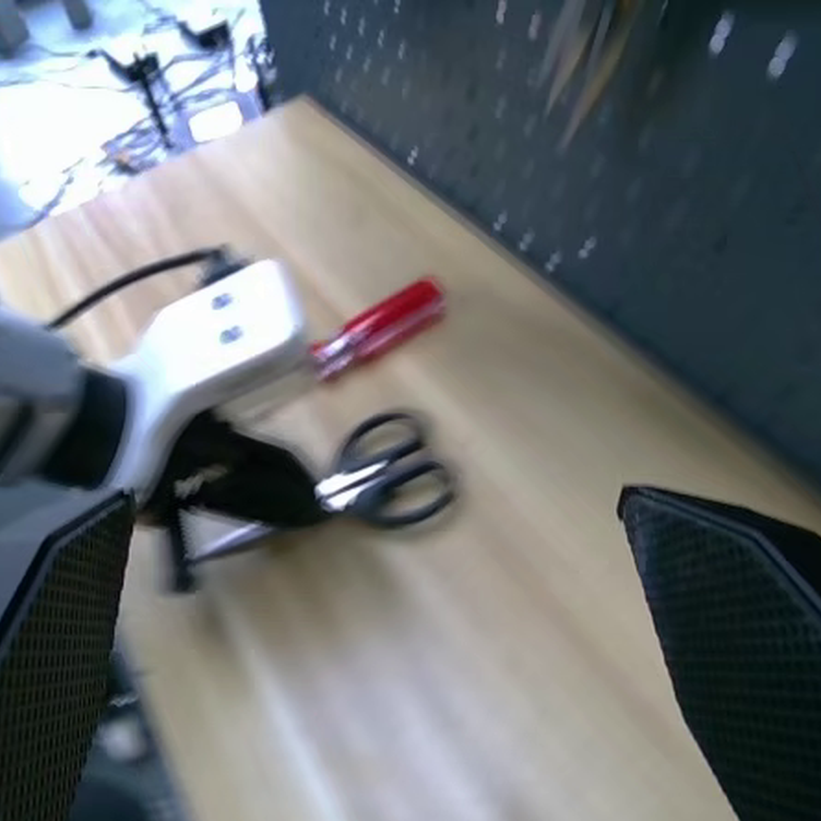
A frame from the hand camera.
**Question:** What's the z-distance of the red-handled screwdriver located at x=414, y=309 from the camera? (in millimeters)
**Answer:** 415

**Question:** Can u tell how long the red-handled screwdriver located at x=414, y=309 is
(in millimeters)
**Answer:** 83

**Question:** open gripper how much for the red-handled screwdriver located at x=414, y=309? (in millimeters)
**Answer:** 25

